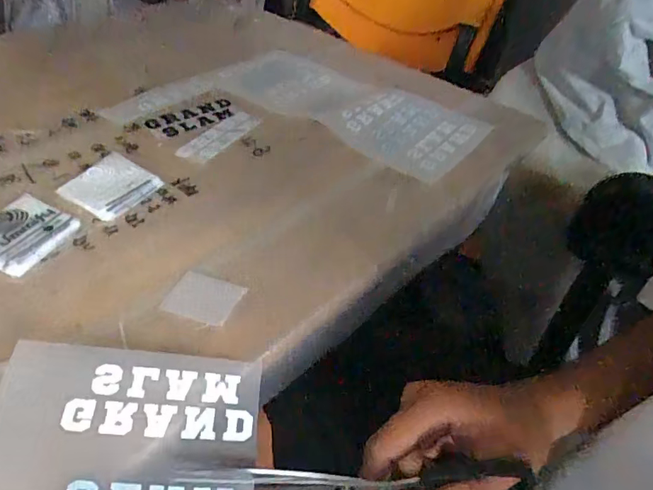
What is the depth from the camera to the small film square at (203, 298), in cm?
28.8
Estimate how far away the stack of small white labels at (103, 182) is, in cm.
35.9
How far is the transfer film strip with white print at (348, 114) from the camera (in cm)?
47.5
